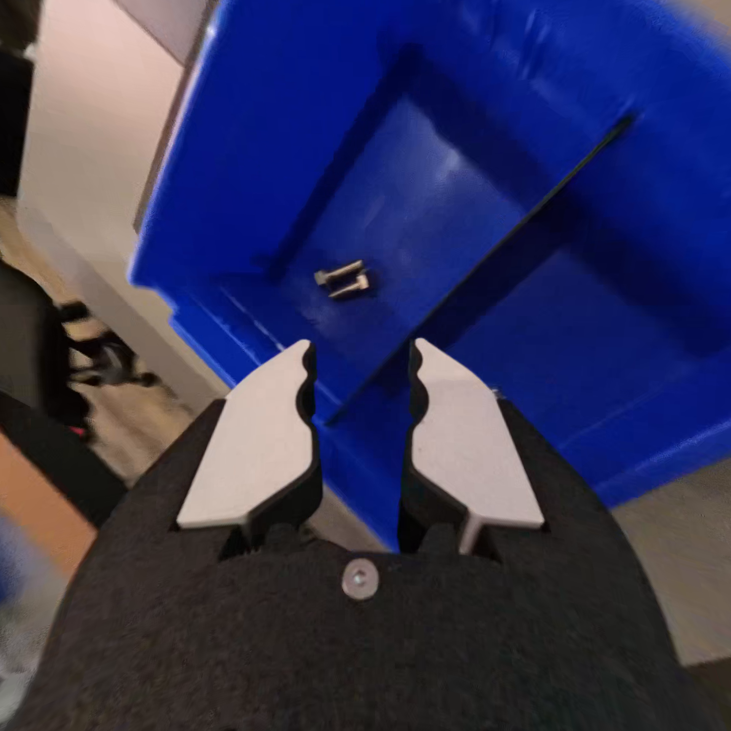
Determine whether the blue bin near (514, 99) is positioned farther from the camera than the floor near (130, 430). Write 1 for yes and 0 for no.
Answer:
0
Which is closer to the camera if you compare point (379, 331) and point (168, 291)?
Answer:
Point (168, 291)
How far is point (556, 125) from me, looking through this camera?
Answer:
~14.4 cm
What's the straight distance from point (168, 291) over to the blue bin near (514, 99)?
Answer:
~21.8 cm
